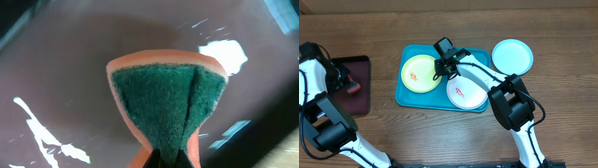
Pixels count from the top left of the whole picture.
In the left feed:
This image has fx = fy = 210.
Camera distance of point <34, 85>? ~15.0 centimeters.
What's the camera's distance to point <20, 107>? ~15.4 centimeters.
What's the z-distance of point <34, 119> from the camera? ~15.8 centimeters.
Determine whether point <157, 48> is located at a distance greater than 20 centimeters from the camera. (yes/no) No.
